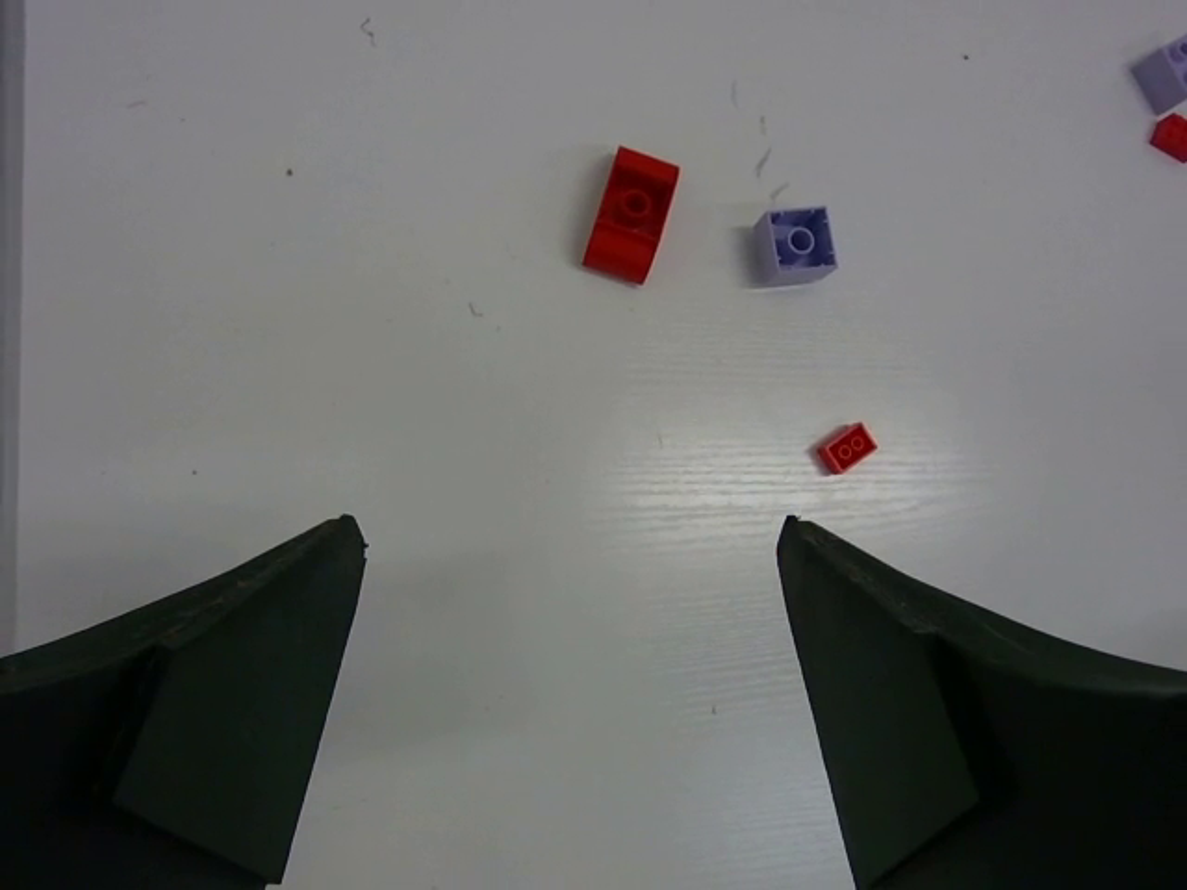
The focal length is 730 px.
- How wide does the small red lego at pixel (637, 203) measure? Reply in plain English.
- The width of the small red lego at pixel (637, 203) is 3.2 centimeters.
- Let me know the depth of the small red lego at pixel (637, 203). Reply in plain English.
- From the lens, the small red lego at pixel (637, 203) is about 34.6 centimeters away.
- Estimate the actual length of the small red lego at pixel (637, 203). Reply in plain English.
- At full length, the small red lego at pixel (637, 203) measures close to 5.7 centimeters.
